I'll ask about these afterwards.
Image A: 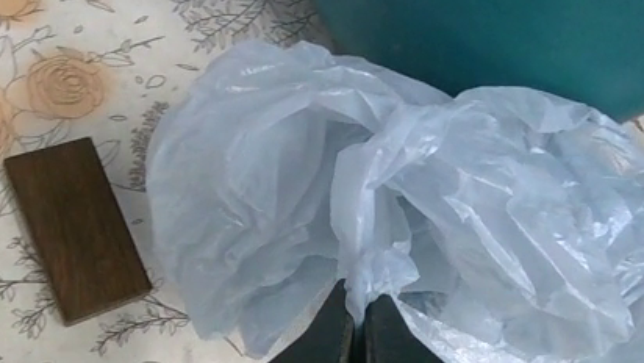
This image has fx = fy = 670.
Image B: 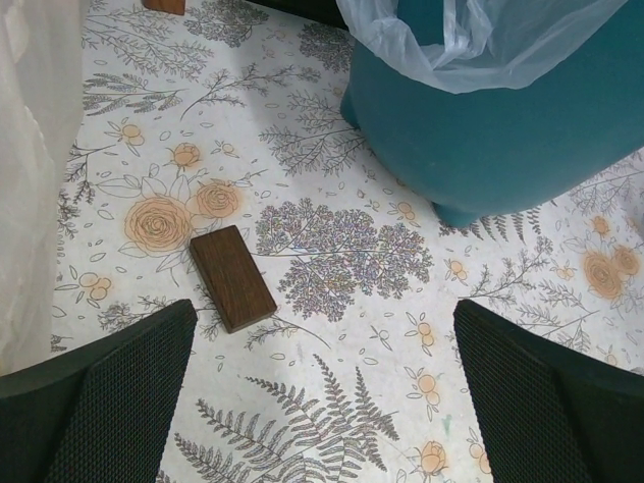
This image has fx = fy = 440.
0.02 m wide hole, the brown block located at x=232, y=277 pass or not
No
